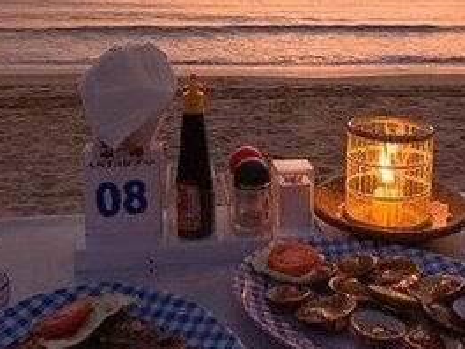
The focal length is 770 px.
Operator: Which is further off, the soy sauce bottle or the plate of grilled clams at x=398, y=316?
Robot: The soy sauce bottle
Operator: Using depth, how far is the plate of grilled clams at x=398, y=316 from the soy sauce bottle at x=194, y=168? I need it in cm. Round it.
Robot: 25 cm
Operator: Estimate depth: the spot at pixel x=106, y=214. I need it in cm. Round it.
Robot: 76 cm
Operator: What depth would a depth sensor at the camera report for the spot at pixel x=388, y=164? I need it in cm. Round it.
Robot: 83 cm
